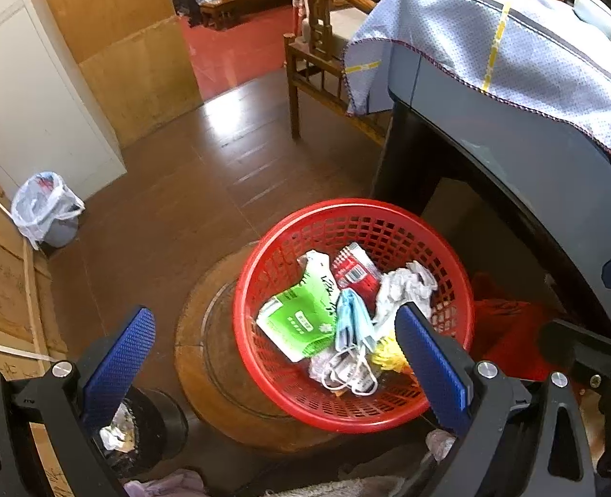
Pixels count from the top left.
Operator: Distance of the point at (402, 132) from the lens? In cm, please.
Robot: 28.3 cm
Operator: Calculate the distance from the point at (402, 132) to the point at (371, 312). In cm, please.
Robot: 19.0 cm
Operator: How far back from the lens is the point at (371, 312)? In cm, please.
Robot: 30.2 cm
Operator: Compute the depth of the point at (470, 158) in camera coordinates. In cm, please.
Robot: 21.0 cm
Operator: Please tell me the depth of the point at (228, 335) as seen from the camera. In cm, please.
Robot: 39.3 cm
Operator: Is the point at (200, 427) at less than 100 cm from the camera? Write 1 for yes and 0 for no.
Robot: 1
